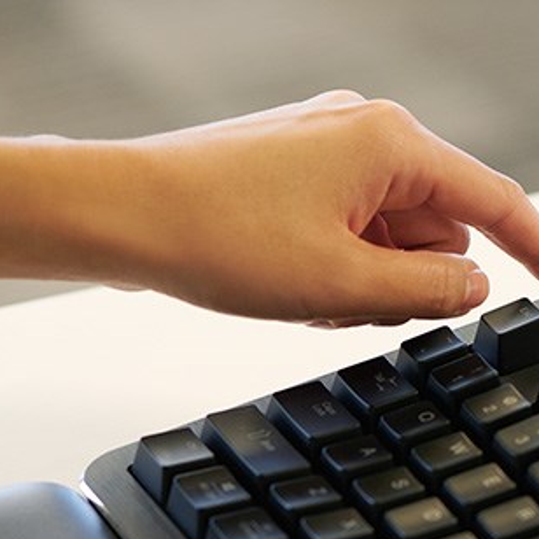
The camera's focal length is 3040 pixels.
> the depth at pixel (x=181, y=93)? A rough figure will do.
about 46 inches
> Are the camera and the keyboard keycap at (x=252, y=447) separated by more than 15 inches?
yes
> How far does the camera sit from the raised keycap at (x=515, y=336)? A rough figure will do.
about 36 inches
> Quick one: depth of pixel (x=434, y=419)? A rough figure will do.
about 35 inches
